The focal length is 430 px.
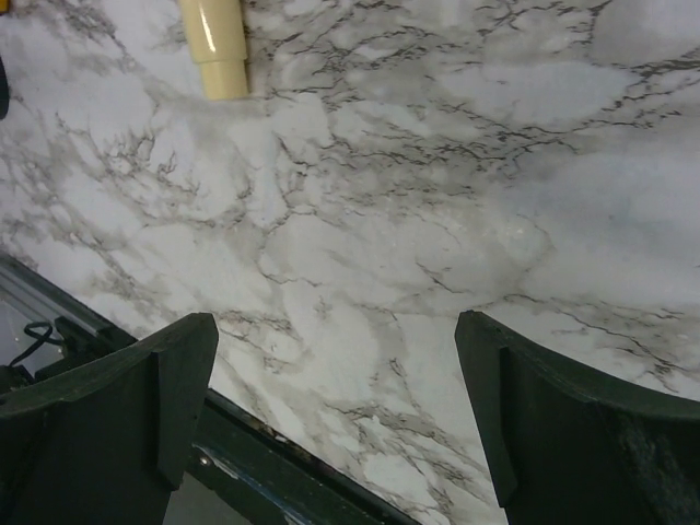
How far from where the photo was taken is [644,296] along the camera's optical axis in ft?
0.592

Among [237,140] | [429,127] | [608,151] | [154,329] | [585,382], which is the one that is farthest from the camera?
[154,329]

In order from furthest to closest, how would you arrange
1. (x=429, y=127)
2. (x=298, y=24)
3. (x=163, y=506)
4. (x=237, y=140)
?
(x=237, y=140)
(x=298, y=24)
(x=429, y=127)
(x=163, y=506)

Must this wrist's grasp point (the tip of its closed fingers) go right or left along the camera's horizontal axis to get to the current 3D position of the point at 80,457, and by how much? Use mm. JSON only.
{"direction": "left", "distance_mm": 42}

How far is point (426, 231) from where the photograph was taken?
22.7 cm

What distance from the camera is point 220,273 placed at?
33.8cm

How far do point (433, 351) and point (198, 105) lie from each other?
222 millimetres

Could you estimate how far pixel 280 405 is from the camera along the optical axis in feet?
1.156

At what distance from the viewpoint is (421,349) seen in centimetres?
25.5

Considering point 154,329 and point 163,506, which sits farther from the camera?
point 154,329

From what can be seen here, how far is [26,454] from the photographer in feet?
0.206

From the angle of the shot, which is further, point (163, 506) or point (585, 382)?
point (163, 506)

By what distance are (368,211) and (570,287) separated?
110 millimetres

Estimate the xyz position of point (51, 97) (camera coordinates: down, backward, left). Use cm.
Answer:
(-15.3, -39.0, 27.6)

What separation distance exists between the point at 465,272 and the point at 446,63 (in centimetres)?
10.1

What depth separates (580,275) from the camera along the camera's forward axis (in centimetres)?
19.2

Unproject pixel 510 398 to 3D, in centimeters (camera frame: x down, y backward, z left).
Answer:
(3.2, -10.1, -3.7)

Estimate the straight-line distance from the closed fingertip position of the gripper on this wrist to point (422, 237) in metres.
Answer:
0.097

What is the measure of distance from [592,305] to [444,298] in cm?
7.1

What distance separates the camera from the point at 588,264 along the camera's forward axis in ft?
0.617

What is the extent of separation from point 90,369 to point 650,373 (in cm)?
21.5

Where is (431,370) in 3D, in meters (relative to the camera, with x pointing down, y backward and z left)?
(0.063, -0.255, -0.047)

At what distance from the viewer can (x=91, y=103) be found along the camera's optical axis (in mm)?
358

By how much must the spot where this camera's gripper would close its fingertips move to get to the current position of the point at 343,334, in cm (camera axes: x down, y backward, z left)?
(2.6, -13.6, 0.0)

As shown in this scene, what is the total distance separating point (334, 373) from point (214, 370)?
0.473 ft

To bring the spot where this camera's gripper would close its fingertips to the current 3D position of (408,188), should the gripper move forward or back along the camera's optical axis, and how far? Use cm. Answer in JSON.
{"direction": "forward", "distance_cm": 7.5}

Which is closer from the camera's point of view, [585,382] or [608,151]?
[585,382]
